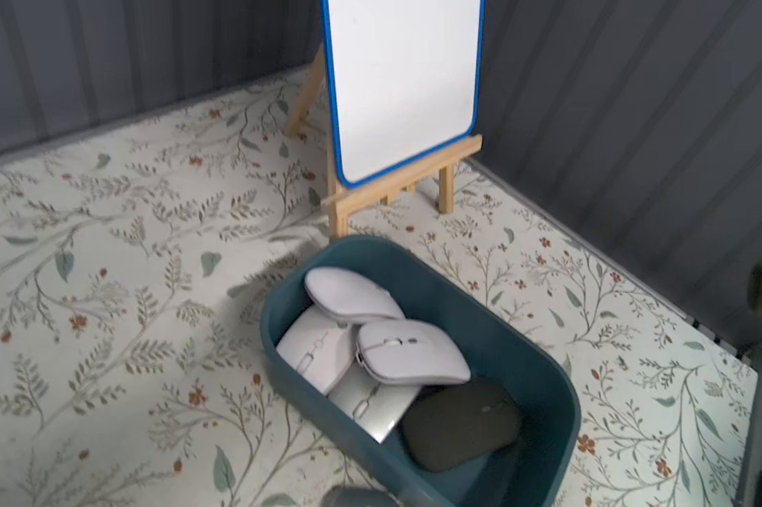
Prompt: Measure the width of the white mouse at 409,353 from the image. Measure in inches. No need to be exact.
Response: approximately 2 inches

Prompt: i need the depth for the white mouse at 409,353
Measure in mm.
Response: approximately 378 millimetres

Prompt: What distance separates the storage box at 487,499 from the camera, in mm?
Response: approximately 368 millimetres

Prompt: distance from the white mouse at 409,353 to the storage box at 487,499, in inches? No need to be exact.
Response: approximately 5 inches

